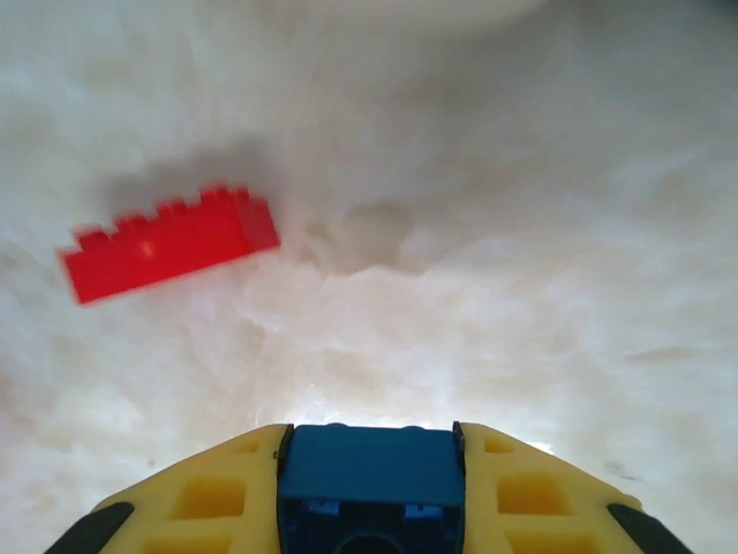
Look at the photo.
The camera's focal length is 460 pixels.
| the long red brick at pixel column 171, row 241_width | 2.4 cm |
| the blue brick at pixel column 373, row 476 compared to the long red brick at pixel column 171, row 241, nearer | the blue brick |
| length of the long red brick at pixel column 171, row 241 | 7.0 cm |
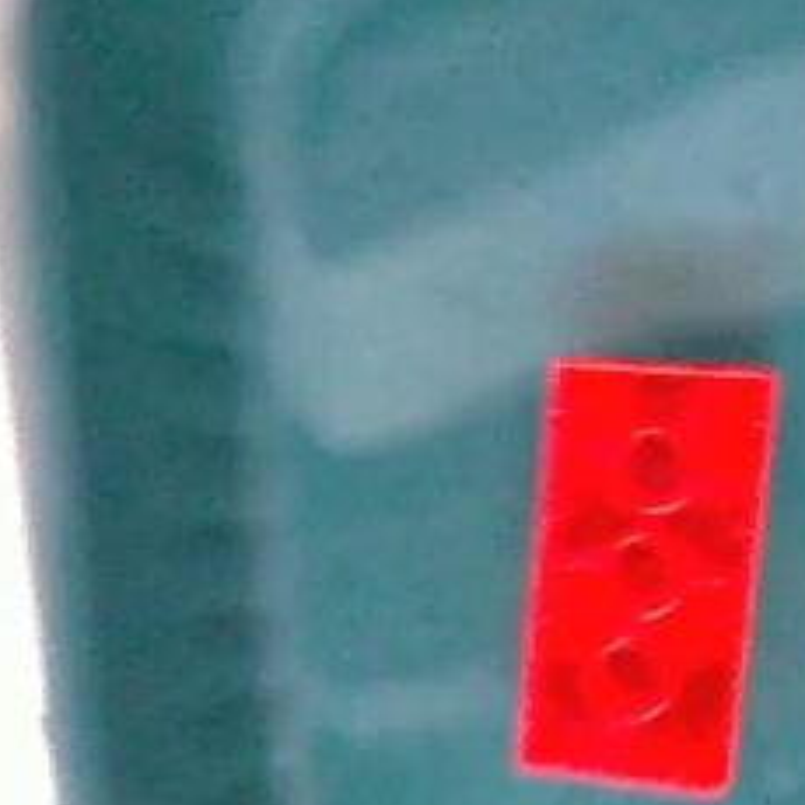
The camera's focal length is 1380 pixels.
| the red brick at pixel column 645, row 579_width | 3.4 cm |
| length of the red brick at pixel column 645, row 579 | 6.6 cm |
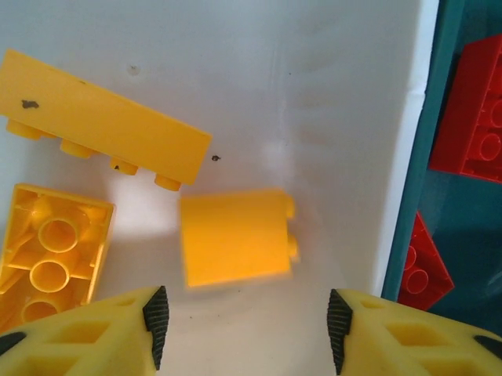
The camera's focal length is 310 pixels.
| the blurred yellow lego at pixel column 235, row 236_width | 4.1 cm |
